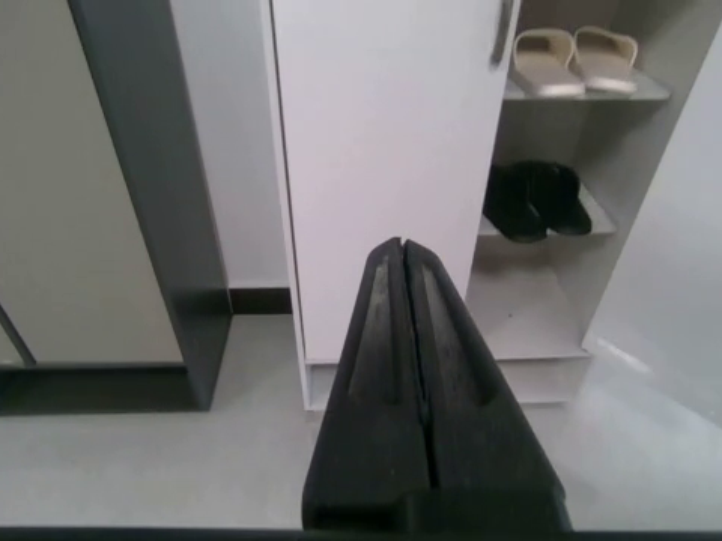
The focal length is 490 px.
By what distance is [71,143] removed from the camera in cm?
55.2

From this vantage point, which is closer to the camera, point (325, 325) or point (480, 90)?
point (480, 90)

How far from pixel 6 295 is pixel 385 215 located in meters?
0.537

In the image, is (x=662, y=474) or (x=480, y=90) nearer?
(x=480, y=90)

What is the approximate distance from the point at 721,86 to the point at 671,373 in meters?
0.396

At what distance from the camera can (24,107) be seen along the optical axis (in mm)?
527

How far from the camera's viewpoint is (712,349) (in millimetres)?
650

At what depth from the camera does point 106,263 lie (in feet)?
2.136

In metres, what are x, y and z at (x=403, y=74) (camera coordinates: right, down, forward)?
(0.045, -0.205, 0.515)

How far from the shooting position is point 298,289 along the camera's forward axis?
0.684m

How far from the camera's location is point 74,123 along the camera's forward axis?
0.539 meters

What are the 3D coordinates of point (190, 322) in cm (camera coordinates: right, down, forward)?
(-27.2, 8.3, 78.1)

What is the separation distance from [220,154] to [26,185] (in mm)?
316

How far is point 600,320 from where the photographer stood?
2.479ft

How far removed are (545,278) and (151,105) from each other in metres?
0.726

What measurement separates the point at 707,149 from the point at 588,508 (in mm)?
539

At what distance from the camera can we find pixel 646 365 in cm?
72.6

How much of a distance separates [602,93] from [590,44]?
0.368ft

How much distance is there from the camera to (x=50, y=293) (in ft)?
2.230

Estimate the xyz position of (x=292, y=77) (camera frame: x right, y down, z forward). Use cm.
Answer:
(-7.1, -20.0, 50.9)
